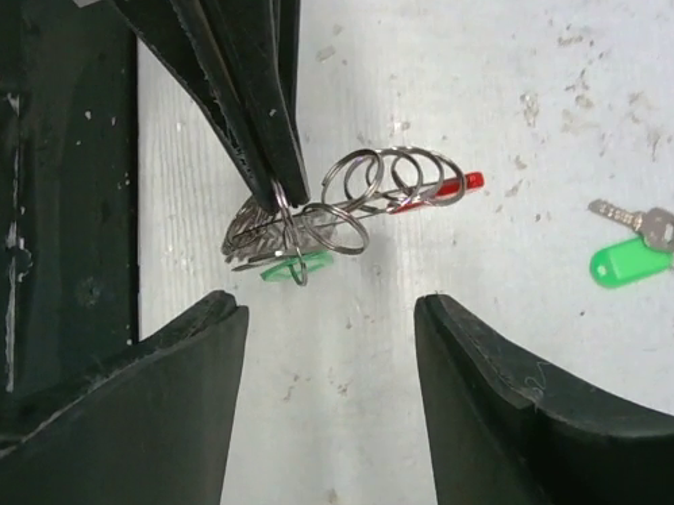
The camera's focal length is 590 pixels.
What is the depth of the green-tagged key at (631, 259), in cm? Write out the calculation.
Physical size ~ 4.1 cm
Edges: (591, 274), (657, 251)
Size in pixels = sqrt((657 - 591)**2 + (274 - 251)**2) = 70 px
Depth = focal length * physical size / size in pixels = 590 * 4.1 / 70 = 34.6 cm
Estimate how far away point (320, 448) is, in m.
0.307
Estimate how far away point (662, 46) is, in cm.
35.1
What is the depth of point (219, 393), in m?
0.124
